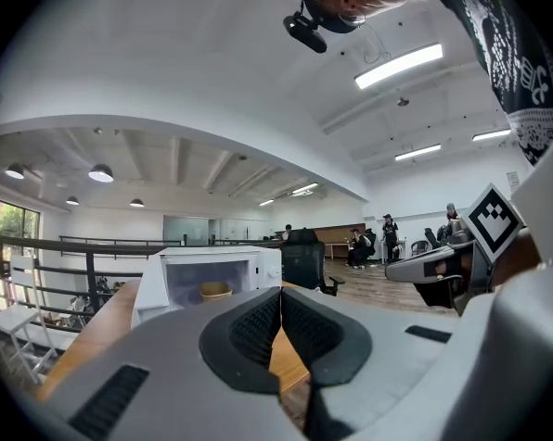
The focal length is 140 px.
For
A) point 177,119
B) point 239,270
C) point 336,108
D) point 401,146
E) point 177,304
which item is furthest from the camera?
point 401,146

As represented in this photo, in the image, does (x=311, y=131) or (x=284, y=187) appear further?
(x=284, y=187)

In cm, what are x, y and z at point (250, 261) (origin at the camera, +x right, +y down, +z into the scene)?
(-9.7, 15.1, 49.5)

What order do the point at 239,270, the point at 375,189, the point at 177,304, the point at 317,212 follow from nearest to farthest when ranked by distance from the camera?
the point at 177,304 → the point at 239,270 → the point at 375,189 → the point at 317,212

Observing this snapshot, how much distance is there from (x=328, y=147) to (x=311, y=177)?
1.061m

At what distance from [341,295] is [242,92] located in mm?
3631

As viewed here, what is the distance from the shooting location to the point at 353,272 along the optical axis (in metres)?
3.272

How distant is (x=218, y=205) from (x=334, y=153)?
4.781 metres

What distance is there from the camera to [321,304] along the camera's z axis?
0.246 feet

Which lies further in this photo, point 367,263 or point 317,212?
point 317,212

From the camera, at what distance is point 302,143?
2255mm

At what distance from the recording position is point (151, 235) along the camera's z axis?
4.154 m

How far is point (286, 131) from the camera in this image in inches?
80.47

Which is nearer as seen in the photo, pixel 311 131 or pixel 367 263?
pixel 311 131

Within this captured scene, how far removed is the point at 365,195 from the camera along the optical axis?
3.952m

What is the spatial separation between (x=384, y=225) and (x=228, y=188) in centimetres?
605.5

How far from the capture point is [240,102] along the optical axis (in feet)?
5.066

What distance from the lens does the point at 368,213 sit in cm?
428.5

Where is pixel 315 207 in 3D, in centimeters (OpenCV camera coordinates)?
(157.9, -55.5, 557.6)

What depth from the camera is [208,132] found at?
1.254m

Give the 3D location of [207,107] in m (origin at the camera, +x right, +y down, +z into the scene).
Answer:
(-0.806, -1.308, 1.249)

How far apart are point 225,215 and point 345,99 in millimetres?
5561

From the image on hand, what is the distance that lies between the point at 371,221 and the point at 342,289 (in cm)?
301.1
